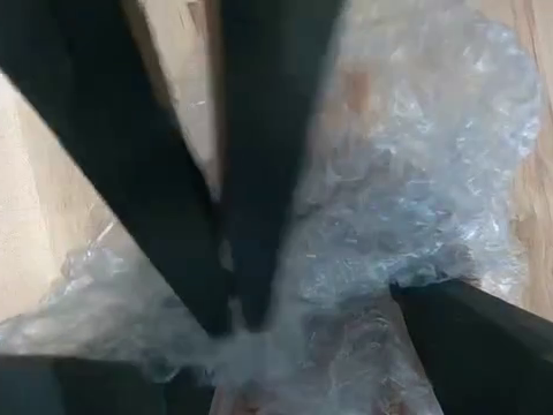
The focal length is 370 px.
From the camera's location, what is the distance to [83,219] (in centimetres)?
18.4

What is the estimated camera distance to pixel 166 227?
6.4 cm

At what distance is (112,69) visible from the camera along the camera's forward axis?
4.9 cm

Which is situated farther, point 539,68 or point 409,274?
point 539,68

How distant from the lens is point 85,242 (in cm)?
18.5

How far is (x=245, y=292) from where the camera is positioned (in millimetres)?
73

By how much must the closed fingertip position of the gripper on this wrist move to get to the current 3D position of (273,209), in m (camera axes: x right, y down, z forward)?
(-0.012, -0.019, -0.045)

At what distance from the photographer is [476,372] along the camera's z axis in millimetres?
70

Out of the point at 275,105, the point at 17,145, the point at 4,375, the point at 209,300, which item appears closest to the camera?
the point at 4,375

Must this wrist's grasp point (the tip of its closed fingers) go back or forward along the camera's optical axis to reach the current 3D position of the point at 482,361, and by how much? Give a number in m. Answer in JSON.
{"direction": "back", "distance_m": 0.040}

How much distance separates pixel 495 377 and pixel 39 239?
19.6 cm

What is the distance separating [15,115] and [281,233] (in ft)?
0.589

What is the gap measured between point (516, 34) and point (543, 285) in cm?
13.6

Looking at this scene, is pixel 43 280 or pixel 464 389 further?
pixel 43 280

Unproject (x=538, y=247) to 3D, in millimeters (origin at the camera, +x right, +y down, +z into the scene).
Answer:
(142, 21, 199)

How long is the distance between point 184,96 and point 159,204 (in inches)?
5.33

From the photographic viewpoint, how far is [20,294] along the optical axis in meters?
0.183

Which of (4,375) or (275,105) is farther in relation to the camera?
(275,105)

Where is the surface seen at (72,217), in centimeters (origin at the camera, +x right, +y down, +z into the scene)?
(-10.1, 0.5, 18.4)

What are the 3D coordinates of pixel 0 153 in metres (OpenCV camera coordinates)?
(-0.135, -0.026, 0.182)

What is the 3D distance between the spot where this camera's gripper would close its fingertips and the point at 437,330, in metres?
0.037

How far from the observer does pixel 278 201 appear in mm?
63

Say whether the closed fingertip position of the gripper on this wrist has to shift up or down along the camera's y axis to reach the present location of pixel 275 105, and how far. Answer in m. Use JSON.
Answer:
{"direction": "up", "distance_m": 0.034}

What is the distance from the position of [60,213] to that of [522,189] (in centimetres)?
23.9

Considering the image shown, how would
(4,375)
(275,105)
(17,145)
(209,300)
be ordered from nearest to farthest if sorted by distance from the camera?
(4,375) → (275,105) → (209,300) → (17,145)

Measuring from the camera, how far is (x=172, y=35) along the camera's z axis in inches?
7.22
